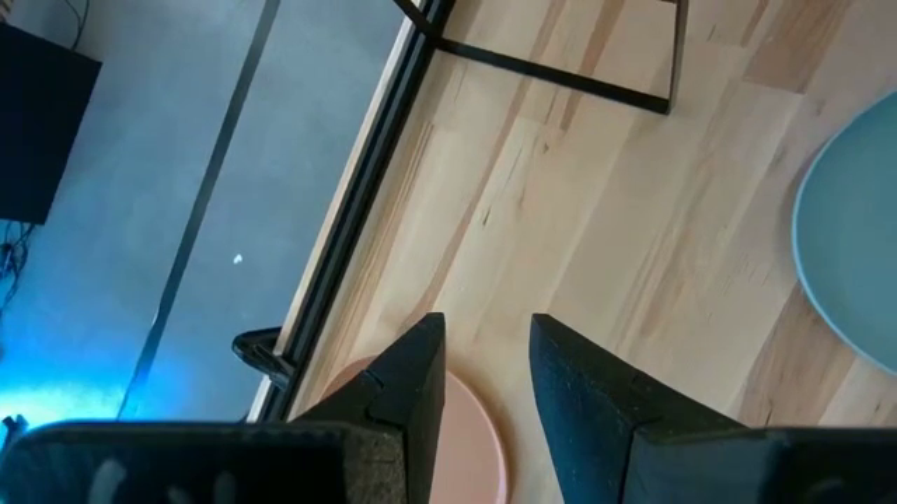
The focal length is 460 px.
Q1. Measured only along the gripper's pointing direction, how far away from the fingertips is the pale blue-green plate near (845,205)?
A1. roughly 17.3 centimetres

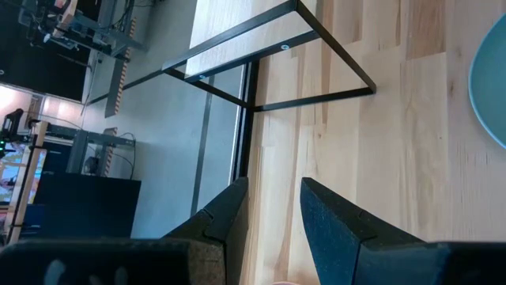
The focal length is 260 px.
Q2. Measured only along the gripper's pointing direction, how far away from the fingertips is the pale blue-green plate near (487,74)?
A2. roughly 15.0 centimetres

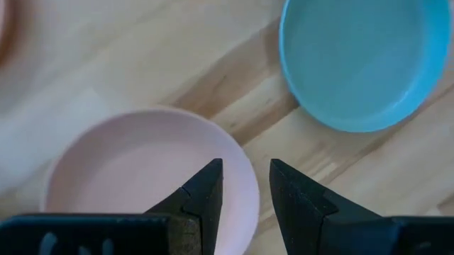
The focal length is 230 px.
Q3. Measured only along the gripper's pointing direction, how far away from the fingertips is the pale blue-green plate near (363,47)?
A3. roughly 16.5 centimetres

